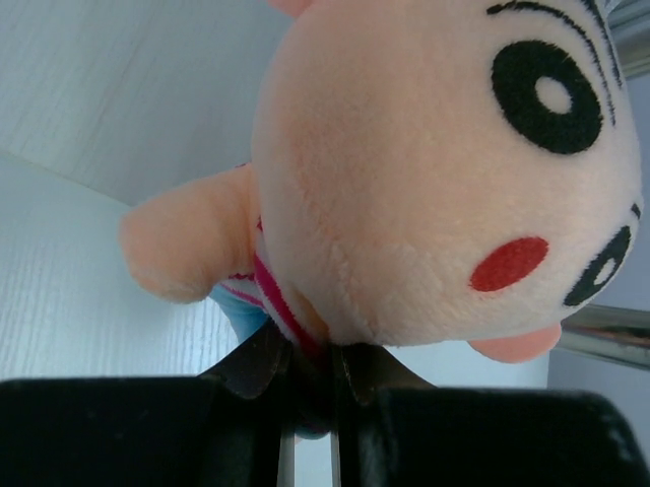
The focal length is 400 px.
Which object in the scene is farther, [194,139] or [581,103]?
[194,139]

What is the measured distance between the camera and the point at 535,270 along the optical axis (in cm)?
8.1

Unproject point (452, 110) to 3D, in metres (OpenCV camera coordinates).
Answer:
(0.024, -0.026, 0.074)

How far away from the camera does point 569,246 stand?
0.259 feet

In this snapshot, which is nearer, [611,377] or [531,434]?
[531,434]

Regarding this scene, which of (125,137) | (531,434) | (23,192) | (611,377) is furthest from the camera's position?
(611,377)

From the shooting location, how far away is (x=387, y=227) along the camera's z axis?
7.9 cm

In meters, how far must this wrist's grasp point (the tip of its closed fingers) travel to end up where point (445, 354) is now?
0.27

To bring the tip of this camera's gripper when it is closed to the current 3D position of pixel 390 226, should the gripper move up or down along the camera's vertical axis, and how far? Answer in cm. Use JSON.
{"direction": "up", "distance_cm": 2.4}

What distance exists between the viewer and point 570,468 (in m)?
0.03

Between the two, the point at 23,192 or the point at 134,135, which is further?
the point at 23,192

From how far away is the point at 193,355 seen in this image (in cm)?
26.1

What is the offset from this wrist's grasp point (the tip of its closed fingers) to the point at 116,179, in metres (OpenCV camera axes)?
(-0.093, -0.052, 0.034)

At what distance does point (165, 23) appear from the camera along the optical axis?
7.59 inches

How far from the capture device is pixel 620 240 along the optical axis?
3.29 inches

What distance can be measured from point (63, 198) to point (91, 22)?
0.10 m

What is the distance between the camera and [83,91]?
176 millimetres

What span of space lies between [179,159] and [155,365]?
134 mm

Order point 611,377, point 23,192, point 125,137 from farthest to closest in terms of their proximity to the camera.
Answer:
point 611,377 → point 23,192 → point 125,137

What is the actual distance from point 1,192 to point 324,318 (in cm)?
21.5

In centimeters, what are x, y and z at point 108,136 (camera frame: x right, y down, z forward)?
(-9.9, -5.1, 18.1)

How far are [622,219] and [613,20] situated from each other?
21.88 inches

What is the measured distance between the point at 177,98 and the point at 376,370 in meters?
0.17

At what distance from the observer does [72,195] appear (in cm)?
22.7

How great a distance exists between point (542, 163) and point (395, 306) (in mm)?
40

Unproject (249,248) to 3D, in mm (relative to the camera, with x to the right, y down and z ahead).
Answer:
(-18, 0, 97)

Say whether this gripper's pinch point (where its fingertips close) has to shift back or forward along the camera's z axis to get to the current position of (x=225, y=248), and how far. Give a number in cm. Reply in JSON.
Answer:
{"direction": "back", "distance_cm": 5.6}
